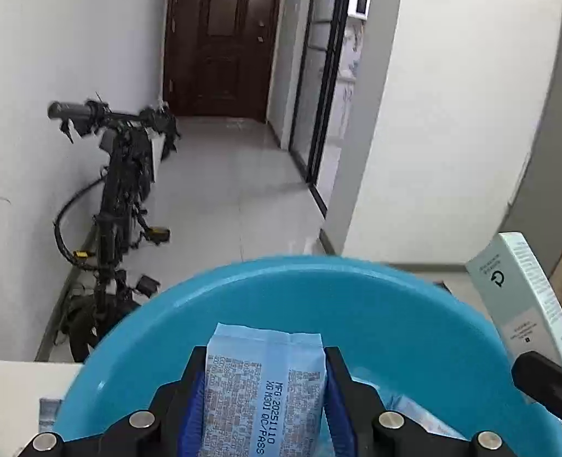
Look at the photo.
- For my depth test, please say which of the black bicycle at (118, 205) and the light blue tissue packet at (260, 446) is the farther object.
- The black bicycle
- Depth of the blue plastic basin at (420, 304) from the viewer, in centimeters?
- 26.5 centimeters
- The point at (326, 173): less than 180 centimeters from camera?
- No
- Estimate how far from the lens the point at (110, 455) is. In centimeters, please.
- 5.4 centimeters
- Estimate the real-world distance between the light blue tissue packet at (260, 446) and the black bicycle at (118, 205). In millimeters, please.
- 816 millimeters
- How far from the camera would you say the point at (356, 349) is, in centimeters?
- 28.3 centimeters
